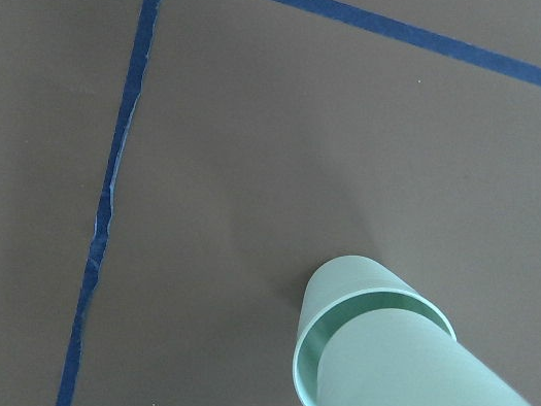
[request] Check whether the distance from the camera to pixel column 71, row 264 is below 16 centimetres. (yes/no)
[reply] No.
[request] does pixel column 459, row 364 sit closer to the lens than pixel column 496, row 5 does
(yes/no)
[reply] Yes.
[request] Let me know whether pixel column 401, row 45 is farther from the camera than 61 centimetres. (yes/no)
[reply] No.
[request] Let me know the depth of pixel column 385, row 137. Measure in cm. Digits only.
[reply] 27
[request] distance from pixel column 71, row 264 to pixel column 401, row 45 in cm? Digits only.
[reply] 23
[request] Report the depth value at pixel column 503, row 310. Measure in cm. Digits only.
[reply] 29
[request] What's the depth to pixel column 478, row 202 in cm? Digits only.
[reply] 28
